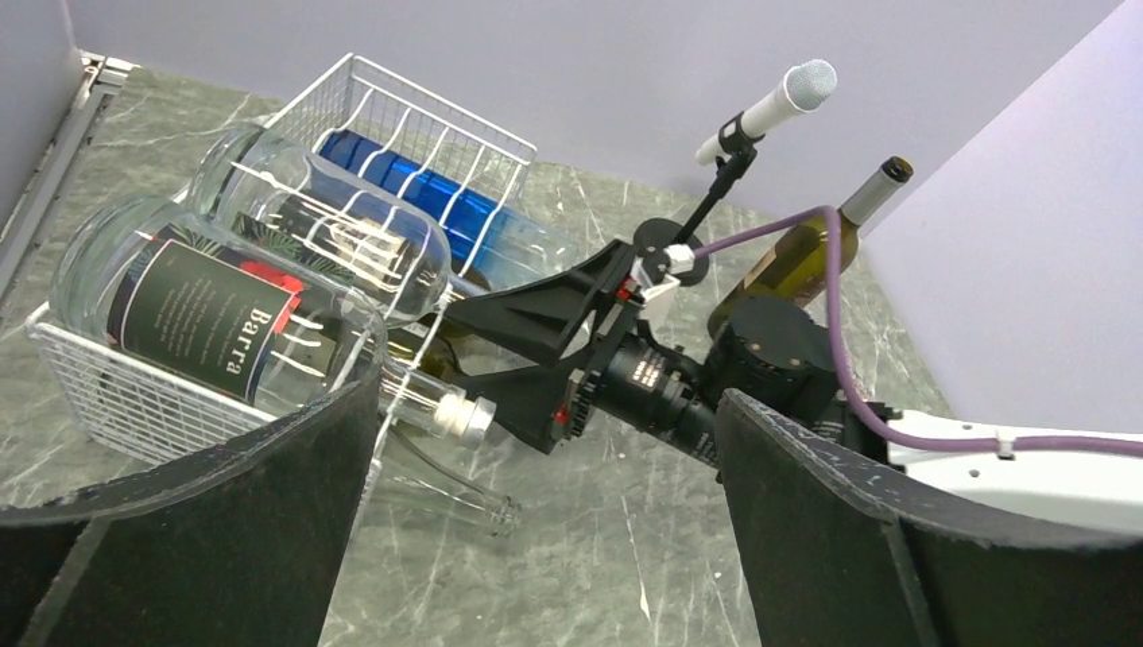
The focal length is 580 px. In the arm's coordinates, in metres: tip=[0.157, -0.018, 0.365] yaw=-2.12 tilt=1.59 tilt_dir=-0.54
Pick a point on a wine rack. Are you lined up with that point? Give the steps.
Wine rack: at (135, 391)
Going straight down, the gripper lands: below the image
Error right in the image ≈ -0.162 m
Error up in the image ≈ 0.102 m
Image right, in the arm's axes = (cos(yaw), sin(yaw)) = (cos(-2.12), sin(-2.12)) = (-0.522, -0.853)
Image up, in the arm's axes = (-sin(yaw), cos(yaw)) = (0.853, -0.522)
Move = error right · image right + error up · image up = -0.162 · (-0.522, -0.853) + 0.102 · (0.853, -0.522) = (0.172, 0.085) m
New position = tip + move = (0.157, -0.018) + (0.172, 0.085) = (0.329, 0.067) m
Length of the move = √(0.172² + 0.085²) = 0.192 m
Lined up (within 0.02 m)? 0.192 ≥ 0.02, so no
